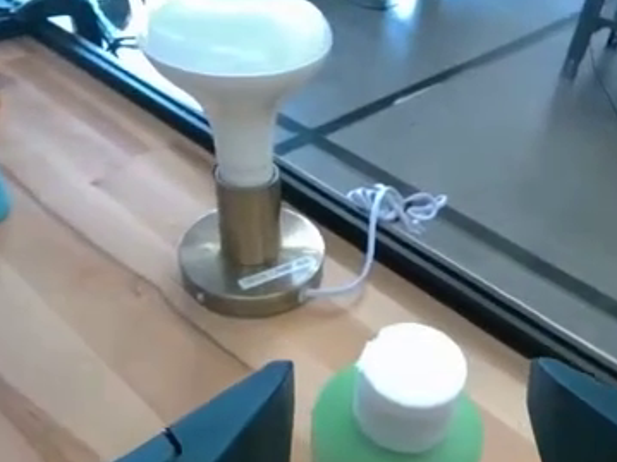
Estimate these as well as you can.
1. If the photo were mistakenly rotated 180 degrees and then flipped left-to-right, which side of centre would the white cap at (411, 364) be on, left or right?
Right
2. To push the white cap at (411, 364) off the farther of the photo's left and right edges, which side of it do I poke, left or right?
Right
